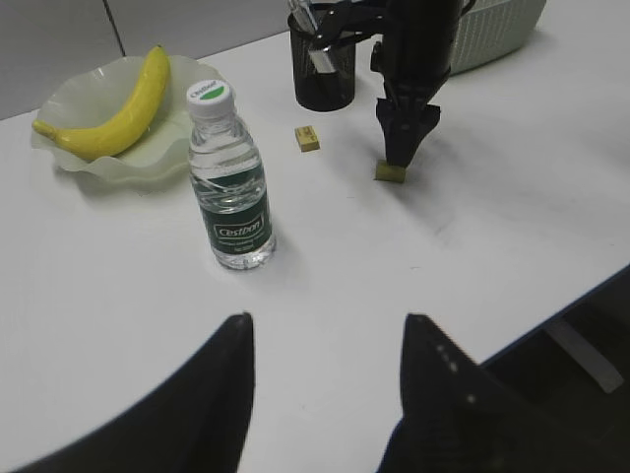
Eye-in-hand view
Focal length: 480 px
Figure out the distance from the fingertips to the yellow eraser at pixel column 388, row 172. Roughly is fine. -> About 0.40 m straight-line.
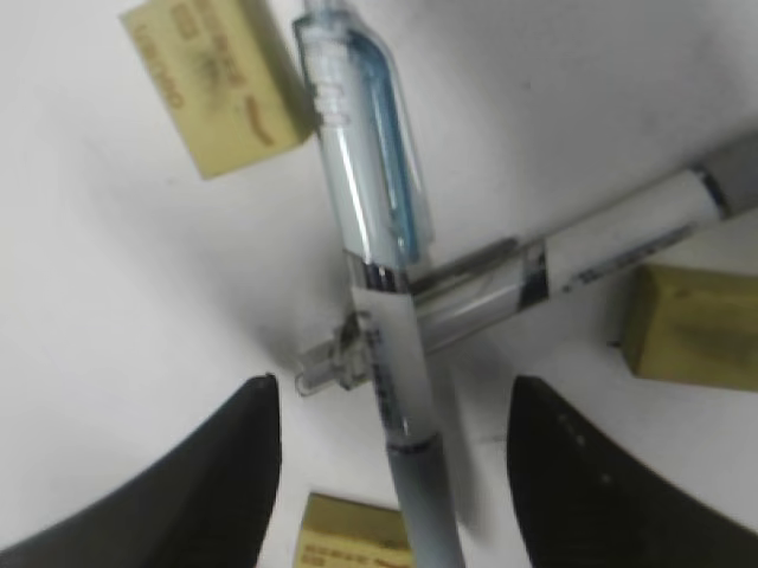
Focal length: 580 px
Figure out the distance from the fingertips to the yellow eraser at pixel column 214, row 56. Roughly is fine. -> About 0.08 m straight-line.
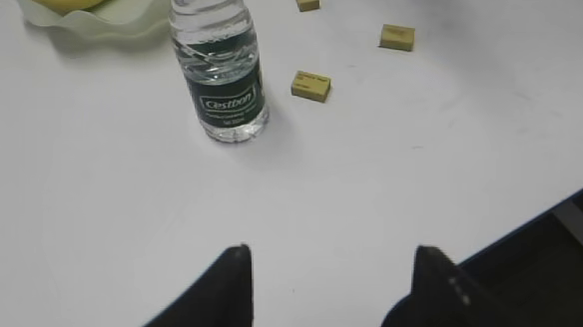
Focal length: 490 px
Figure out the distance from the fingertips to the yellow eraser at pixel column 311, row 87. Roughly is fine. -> About 0.33 m straight-line.
